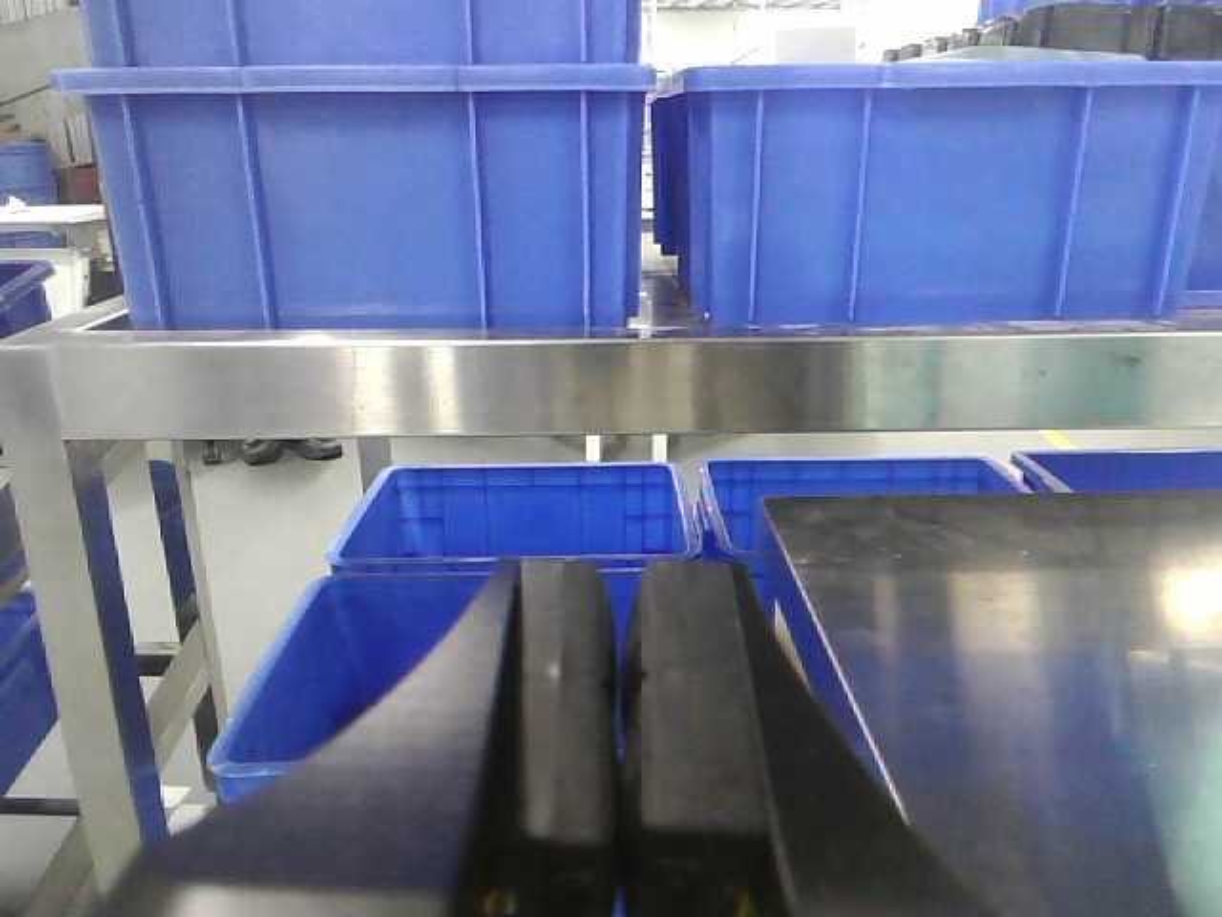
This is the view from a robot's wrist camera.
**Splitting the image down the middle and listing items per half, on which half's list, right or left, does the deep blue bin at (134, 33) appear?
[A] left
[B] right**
A

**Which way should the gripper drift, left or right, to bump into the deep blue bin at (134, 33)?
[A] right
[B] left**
B

